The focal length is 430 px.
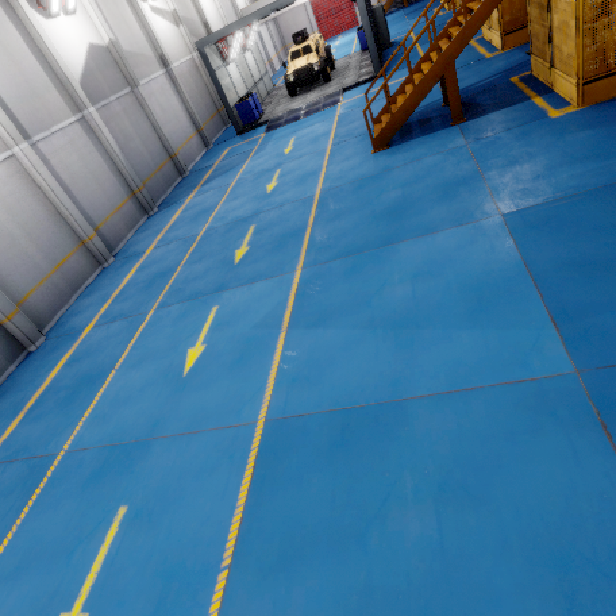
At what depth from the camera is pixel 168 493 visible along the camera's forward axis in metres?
5.76

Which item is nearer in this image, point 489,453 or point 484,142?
point 489,453

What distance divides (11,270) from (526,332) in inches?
486

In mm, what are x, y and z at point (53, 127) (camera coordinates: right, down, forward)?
(-8163, -5740, 14160)

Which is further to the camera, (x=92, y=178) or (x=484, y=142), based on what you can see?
(x=92, y=178)

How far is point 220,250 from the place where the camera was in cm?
1188

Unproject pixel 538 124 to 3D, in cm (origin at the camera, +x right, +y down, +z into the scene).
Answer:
(543, -429, 1042)

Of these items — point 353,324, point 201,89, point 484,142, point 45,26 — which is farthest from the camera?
point 201,89

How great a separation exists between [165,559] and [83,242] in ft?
38.9

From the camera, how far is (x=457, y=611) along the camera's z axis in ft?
11.6

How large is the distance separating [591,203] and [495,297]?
268 centimetres

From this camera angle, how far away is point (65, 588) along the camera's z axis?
17.0 feet

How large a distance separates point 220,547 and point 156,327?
19.6ft

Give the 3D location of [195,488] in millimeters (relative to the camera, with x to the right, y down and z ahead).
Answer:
(-1504, 2417, 5653)

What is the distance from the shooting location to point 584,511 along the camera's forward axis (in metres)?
3.77

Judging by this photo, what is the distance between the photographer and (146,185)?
1807cm

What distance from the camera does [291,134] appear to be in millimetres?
19286

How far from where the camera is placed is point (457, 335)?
605 centimetres

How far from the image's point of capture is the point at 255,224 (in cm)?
1238

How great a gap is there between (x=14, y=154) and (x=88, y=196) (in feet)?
8.38

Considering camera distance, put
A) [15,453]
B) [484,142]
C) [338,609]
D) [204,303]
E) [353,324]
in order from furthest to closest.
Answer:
[484,142] > [204,303] > [15,453] > [353,324] > [338,609]

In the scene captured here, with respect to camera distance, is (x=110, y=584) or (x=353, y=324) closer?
(x=110, y=584)

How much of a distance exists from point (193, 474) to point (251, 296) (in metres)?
4.21
